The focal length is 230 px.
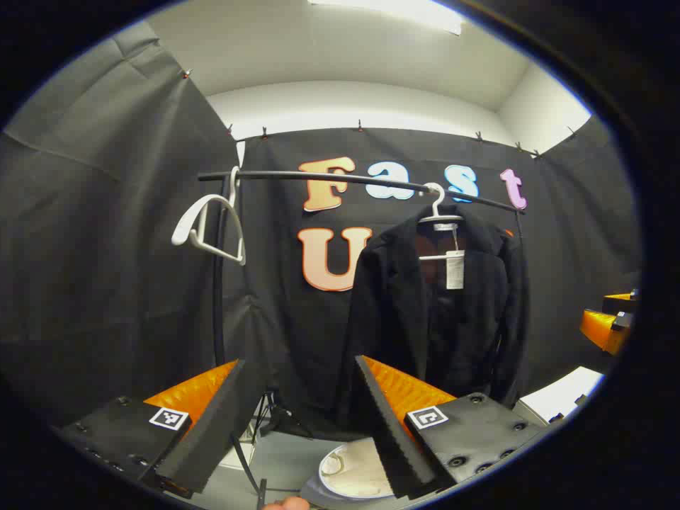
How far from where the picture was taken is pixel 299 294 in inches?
40.53

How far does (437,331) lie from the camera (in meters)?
0.44

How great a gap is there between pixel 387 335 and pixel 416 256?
0.627 ft

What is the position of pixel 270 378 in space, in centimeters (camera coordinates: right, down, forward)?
(-32.8, 72.9, 96.9)

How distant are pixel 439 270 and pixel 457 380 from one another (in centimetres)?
28.0

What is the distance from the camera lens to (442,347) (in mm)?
418

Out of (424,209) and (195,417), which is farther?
(424,209)

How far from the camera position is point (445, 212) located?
464mm

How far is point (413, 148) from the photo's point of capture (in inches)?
44.11

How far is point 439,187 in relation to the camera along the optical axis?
0.46 metres

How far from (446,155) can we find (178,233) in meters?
1.32

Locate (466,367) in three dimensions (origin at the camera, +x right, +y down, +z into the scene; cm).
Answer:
(28.2, 26.3, 36.9)

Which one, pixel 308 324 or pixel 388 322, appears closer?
pixel 388 322

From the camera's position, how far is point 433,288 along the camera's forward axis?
463 millimetres

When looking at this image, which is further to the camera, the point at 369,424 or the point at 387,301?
the point at 387,301

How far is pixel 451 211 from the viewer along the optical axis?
0.46m

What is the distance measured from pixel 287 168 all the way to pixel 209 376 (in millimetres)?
1230
